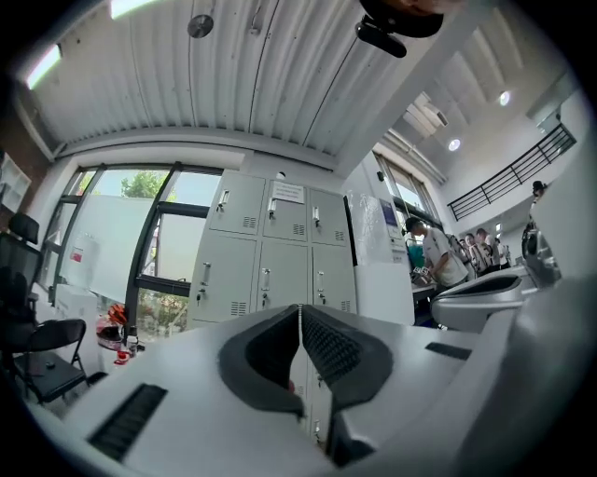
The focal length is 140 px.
Distance (the lockers @ (270, 256), the surface at (345, 224)) = 57.5 centimetres
Distance (the surface at (323, 363), the surface at (405, 316)) = 113.5 centimetres
Distance (the surface at (389, 141), the surface at (376, 203)) = 385.0 centimetres
Distance (the surface at (213, 242), the surface at (215, 172)) = 146.4 centimetres
